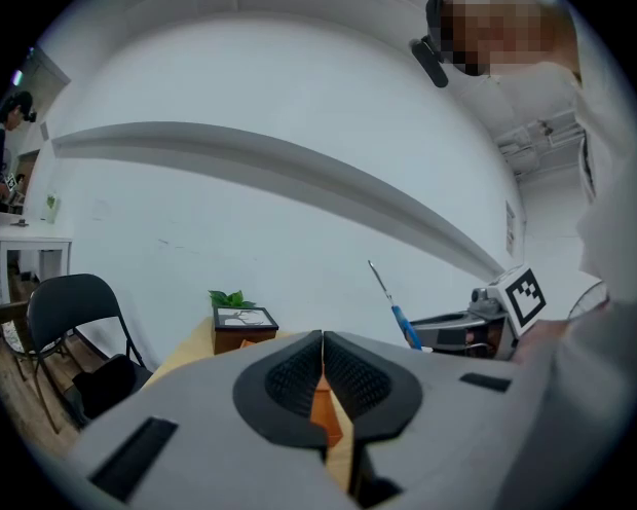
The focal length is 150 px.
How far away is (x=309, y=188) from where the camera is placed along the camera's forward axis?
69.8cm

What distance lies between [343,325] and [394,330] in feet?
1.174

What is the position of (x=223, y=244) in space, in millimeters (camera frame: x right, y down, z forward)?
(-418, -47, 623)

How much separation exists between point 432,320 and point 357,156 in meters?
0.630

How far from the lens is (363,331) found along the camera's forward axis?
0.792m

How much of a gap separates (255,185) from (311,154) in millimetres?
286

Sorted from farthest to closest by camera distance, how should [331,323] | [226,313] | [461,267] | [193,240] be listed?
[461,267]
[331,323]
[193,240]
[226,313]

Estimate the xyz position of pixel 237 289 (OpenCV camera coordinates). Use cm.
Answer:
(-36.1, 15.4, 64.3)

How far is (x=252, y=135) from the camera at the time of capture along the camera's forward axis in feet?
1.617

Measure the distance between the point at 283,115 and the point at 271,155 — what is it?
17.9 centimetres

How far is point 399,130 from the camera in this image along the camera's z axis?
2.009 ft

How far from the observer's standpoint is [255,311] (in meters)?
0.576

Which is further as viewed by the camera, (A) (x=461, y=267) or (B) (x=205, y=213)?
(A) (x=461, y=267)

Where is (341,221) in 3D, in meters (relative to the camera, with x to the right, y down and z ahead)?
(0.112, -0.163, 0.739)

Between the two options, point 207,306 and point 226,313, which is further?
point 207,306

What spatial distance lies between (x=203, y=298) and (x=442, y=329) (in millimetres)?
826

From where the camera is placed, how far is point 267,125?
486 millimetres

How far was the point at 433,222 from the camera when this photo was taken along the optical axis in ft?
2.614

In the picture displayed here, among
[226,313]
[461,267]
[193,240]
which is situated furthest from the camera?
[461,267]

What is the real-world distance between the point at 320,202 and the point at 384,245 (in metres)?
0.414

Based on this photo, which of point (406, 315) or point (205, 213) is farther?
point (406, 315)

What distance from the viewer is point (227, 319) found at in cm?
44.9

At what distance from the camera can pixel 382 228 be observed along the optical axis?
2.603 feet
